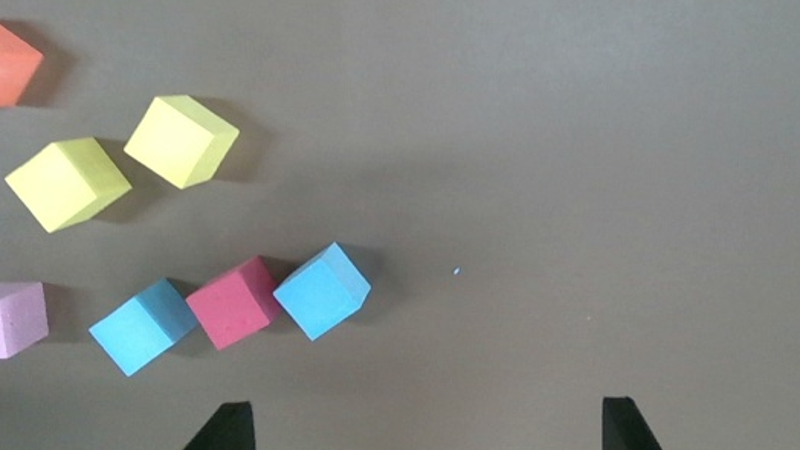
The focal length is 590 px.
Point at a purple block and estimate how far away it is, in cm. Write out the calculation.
Position in the image: (11, 310)
Opposite edges: (12, 284), (12, 354)
Apparent span = 354 − 284 = 70 px
Actual span ≈ 6.9 cm
Depth = focal length × actual span / apparent span = 590 × 6.9 / 70 = 58.2 cm
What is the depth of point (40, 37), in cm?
57.4
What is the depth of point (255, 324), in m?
0.561
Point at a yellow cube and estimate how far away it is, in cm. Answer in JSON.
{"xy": [69, 183], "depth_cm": 53.8}
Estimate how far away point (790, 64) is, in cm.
56.5
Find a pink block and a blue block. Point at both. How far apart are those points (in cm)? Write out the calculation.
Pink block: at (235, 305), depth ≈ 55.9 cm
Blue block: at (327, 290), depth ≈ 55.3 cm
Difference across the image ≈ 9.0 cm
Depth difference = 55.9 − 55.3 = 0.6 cm
Straight-line distance = √(difference across the image² + depth difference²) = √(9.0² + 0.6²) = 9.0 cm
